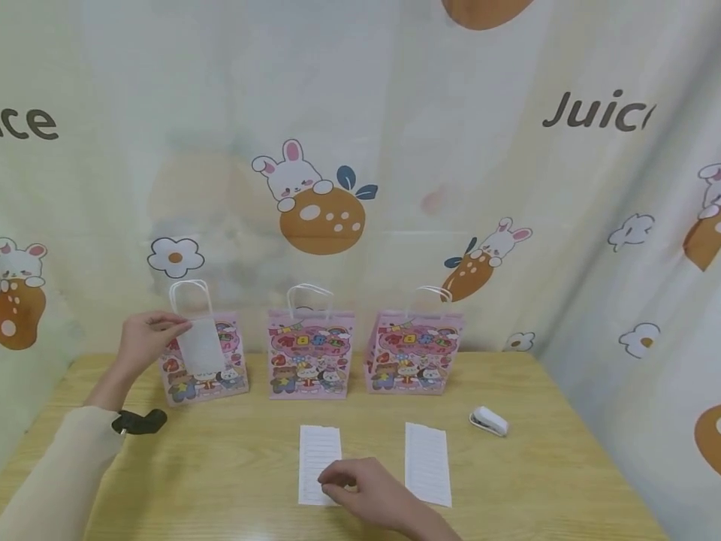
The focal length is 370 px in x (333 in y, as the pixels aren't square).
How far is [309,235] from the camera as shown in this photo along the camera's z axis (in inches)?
23.14

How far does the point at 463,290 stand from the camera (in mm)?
784

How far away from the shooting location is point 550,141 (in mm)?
625

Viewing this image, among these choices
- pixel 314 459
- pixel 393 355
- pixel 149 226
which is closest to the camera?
pixel 149 226

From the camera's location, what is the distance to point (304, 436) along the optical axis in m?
0.645

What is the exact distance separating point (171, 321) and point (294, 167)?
333 millimetres

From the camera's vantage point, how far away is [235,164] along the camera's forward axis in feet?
1.645

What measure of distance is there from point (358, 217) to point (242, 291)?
28.0cm

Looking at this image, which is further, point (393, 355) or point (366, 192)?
point (393, 355)

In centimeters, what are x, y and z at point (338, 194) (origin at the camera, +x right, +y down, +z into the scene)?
(-3.4, -12.5, 54.9)

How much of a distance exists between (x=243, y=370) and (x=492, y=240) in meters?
0.540

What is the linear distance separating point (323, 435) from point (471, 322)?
420 mm

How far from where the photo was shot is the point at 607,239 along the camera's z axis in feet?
2.557

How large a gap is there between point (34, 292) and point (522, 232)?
89.0 cm

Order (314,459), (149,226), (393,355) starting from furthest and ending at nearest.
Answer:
1. (393,355)
2. (314,459)
3. (149,226)

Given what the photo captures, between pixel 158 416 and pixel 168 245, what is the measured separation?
0.937 ft

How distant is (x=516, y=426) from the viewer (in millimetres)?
722

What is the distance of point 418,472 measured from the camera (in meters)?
0.616

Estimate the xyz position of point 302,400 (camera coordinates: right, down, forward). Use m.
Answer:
(-0.114, 0.284, 0.718)

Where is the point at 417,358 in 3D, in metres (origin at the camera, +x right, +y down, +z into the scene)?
(0.103, 0.182, 0.712)

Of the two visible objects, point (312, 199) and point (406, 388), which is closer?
point (312, 199)

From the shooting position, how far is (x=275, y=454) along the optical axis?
614mm

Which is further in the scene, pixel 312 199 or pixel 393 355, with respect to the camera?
pixel 393 355
